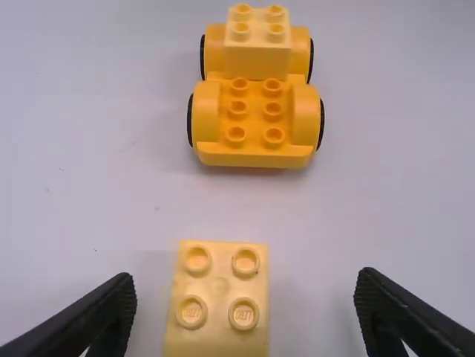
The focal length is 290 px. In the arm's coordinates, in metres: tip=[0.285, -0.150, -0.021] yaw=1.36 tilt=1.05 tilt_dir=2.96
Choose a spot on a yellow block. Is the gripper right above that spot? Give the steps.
Yellow block: at (217, 304)
Spot straight below the gripper: (245, 286)
Offset right in the picture ≈ -0.008 m
Offset up in the picture ≈ -0.006 m
Picture right, in the arm's axes = (cos(yaw), sin(yaw)) = (cos(1.36), sin(1.36)) = (0.209, 0.978)
Picture up, in the arm's axes = (-sin(yaw), cos(yaw)) = (-0.978, 0.209)
Move = offset right · picture right + offset up · picture up = -0.008 · (0.209, 0.978) + (-0.006) · (-0.978, 0.209) = (0.004, -0.009) m
New position = tip + move = (0.285, -0.150) + (0.004, -0.009) = (0.289, -0.159) m
Distance to move = √(0.004² + (-0.009)²) = 0.010 m
Lined up (within 0.02 m)? 0.010 < 0.02, so yes
